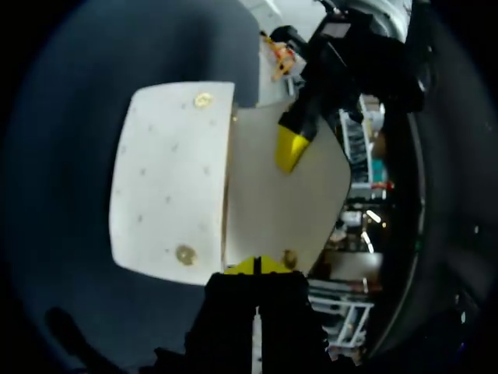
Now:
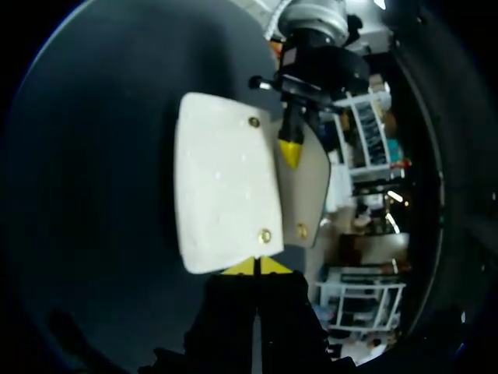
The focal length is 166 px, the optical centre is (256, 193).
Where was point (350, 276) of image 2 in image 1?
[317, 289]
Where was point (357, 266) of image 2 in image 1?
[326, 280]
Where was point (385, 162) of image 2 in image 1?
[367, 181]
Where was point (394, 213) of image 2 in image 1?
[370, 232]
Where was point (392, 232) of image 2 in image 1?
[366, 251]
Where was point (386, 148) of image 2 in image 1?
[370, 167]
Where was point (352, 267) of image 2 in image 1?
[320, 280]
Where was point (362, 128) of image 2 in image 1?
[349, 144]
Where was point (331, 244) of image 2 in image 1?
hidden
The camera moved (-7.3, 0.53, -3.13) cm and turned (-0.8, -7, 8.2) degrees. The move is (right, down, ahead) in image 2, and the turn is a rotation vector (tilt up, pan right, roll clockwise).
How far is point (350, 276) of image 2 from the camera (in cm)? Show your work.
In image 1: (317, 289)
Lens distortion: too large to triangulate
Depth ≈ 249.3 cm
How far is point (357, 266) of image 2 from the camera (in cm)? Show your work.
In image 1: (326, 280)
Lens distortion: too large to triangulate
Depth ≈ 273.4 cm
